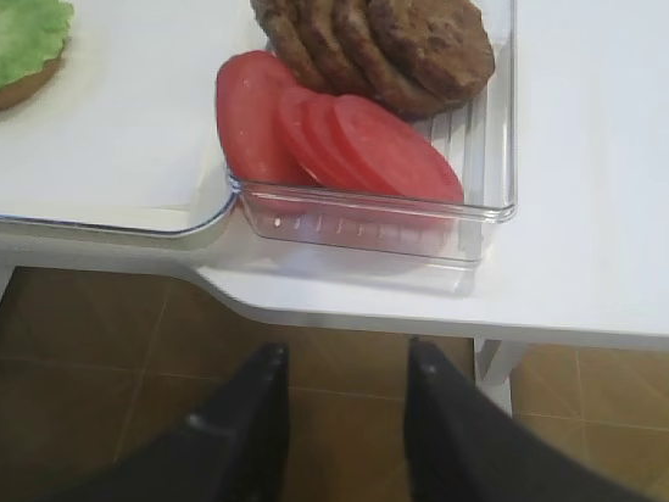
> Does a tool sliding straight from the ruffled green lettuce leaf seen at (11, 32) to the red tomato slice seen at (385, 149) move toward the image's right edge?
yes
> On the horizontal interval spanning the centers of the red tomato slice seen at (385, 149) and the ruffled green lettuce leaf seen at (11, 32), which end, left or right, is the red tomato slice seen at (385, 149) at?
right
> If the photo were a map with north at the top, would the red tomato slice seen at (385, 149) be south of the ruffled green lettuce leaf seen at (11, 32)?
yes
